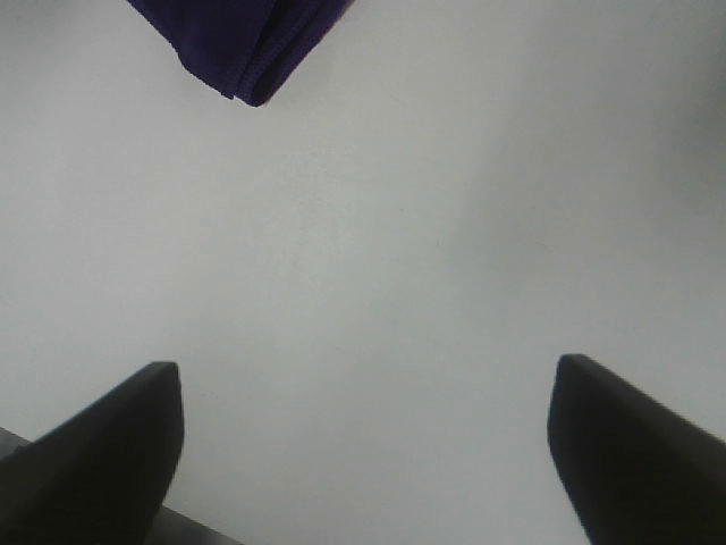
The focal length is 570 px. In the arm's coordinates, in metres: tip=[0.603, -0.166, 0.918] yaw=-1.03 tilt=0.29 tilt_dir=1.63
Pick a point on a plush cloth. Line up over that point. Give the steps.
Plush cloth: at (243, 45)
Spot straight below the gripper: (443, 238)
Offset right in the picture ≈ -0.082 m
Offset up in the picture ≈ 0.087 m
Picture right, in the arm's axes = (cos(yaw), sin(yaw)) = (cos(-1.03), sin(-1.03)) = (0.515, -0.857)
Picture up, in the arm's axes = (-sin(yaw), cos(yaw)) = (0.857, 0.515)
Move = offset right · picture right + offset up · picture up = -0.082 · (0.515, -0.857) + 0.087 · (0.857, 0.515) = (0.032, 0.115) m
Target = tip + move = (0.603, -0.166) + (0.032, 0.115) = (0.635, -0.051) m
Distance to move = √(0.032² + 0.115²) = 0.119 m
Lined up before the move (within 0.02 m)? 0.119 ≥ 0.02, so no
